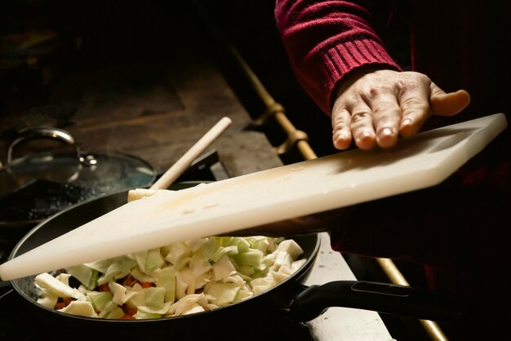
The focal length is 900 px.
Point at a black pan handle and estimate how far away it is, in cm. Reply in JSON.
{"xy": [381, 302], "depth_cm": 80.1}
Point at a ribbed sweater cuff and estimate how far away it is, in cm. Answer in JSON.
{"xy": [348, 64], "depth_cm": 100.3}
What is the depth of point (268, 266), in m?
0.998
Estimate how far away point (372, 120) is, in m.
0.820
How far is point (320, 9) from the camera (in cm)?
112.5
